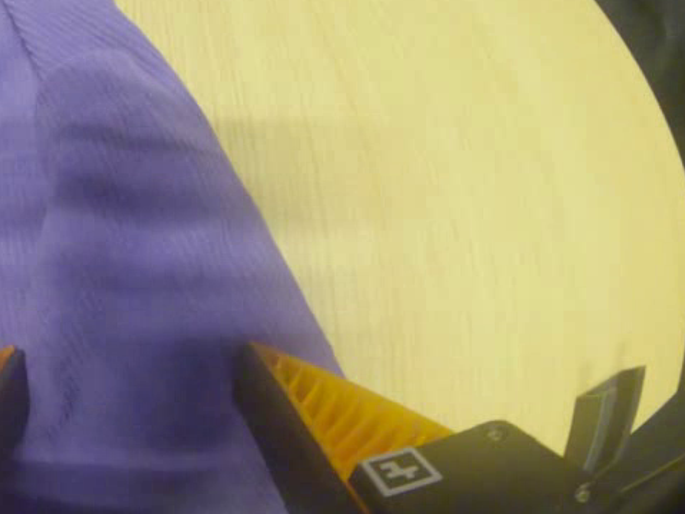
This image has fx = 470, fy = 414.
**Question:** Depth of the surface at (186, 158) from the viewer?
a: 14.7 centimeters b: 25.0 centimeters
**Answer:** a

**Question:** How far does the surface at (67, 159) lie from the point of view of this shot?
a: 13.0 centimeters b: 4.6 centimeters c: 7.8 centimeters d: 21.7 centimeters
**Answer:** a

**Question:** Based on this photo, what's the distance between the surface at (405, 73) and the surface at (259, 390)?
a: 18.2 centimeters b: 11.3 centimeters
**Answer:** a

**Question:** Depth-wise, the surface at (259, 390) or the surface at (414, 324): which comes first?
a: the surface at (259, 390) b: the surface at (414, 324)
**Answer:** a

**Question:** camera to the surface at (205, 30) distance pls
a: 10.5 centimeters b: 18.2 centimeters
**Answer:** b

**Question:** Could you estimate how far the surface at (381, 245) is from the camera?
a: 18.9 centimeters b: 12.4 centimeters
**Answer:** a

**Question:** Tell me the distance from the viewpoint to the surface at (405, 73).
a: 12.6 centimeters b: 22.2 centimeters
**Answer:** b

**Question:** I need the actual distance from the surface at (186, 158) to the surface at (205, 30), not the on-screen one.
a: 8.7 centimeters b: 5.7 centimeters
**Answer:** a

